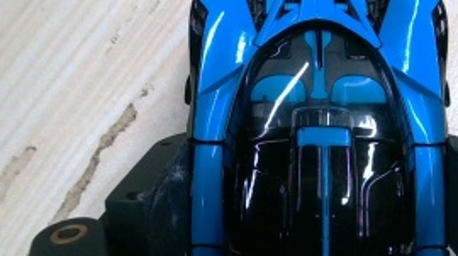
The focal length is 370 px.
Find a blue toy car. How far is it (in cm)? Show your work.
Pixel: (318, 92)
Endpoints: (189, 135), (446, 135)
Size in the image = 446 - 189 = 257 px
Actual size ≈ 5.8 cm
Depth = focal length · actual size / size in the image = 370 · 5.8 / 257 = 8.4 cm
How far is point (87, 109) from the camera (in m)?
0.13
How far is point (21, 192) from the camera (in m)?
0.13
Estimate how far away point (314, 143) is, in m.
0.08
